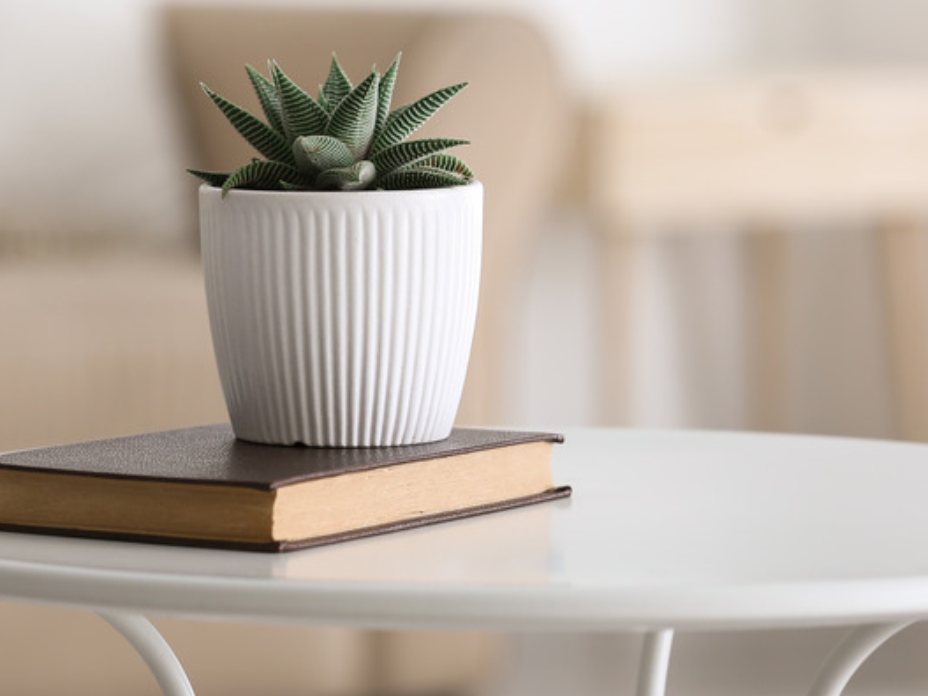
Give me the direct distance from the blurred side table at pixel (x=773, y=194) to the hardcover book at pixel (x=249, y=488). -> 195.0 cm
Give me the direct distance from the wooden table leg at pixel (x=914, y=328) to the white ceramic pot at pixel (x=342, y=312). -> 210.4 cm
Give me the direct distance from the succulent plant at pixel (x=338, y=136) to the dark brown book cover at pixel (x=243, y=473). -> 16.6 cm
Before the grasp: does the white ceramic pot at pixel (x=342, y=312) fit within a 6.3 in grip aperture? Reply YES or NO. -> YES
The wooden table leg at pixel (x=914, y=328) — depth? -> 309.3 cm
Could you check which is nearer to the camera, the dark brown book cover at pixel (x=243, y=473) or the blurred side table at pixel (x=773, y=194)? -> the dark brown book cover
